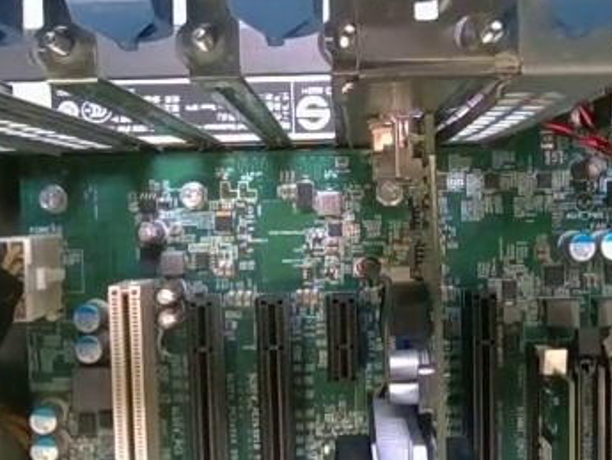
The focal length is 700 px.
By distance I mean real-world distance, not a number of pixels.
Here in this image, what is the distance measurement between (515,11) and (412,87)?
0.021 m

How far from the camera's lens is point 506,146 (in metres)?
0.206

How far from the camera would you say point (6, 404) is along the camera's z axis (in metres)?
0.206

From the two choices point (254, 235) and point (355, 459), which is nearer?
point (355, 459)

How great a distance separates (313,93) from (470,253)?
0.102 metres

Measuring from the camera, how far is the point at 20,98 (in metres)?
0.123

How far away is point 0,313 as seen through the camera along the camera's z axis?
0.529 ft

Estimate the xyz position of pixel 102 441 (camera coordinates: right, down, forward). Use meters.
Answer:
(-0.061, 0.064, 0.212)

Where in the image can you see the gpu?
(408,363)

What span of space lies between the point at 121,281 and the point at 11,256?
0.034 m

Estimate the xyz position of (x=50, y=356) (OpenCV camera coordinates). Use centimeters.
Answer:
(-7.6, 3.8, 21.3)

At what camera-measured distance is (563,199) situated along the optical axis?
20.5cm

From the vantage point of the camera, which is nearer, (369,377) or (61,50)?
(61,50)

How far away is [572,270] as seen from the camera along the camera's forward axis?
206mm

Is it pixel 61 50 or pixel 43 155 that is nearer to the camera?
pixel 61 50

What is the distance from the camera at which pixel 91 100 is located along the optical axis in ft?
0.392

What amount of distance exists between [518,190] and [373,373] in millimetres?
70

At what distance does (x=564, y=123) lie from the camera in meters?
0.194
